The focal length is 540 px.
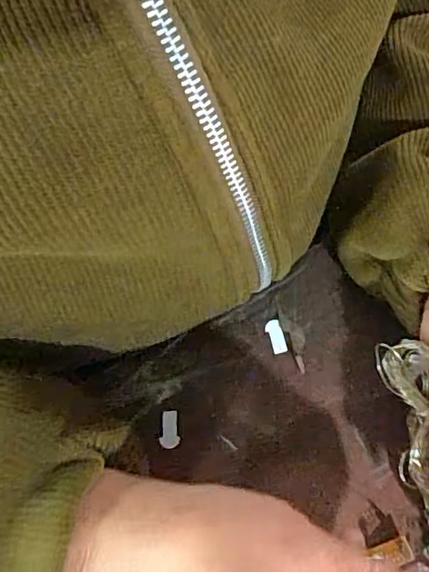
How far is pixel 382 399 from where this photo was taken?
0.267m

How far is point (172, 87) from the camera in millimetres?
153

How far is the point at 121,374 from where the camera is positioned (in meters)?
0.277

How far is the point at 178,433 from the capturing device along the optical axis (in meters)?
0.271

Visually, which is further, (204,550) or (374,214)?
(374,214)

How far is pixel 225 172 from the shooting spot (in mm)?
176

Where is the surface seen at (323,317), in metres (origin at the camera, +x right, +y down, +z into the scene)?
(0.058, 0.016, 0.278)

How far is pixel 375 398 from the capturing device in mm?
267

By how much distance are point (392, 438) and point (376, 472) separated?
0.059 ft

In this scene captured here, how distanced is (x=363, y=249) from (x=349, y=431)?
0.301 feet

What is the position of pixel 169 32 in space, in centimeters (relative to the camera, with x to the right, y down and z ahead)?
(-1.2, -7.0, 14.6)

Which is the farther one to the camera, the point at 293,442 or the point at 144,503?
the point at 293,442

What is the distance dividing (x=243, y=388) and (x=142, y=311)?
7.9 centimetres

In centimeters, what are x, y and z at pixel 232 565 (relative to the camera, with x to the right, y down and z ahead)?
(0.6, 8.1, 16.1)

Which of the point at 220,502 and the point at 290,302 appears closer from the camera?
the point at 220,502

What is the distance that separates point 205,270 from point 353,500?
0.136 meters

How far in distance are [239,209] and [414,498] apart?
0.167 m

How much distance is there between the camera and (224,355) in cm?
28.1

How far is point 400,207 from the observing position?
0.216 m

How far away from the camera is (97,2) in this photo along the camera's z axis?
0.448 feet

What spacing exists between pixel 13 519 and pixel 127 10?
156 millimetres

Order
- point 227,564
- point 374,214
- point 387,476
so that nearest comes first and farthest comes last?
1. point 227,564
2. point 374,214
3. point 387,476

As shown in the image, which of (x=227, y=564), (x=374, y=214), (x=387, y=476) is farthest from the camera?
(x=387, y=476)
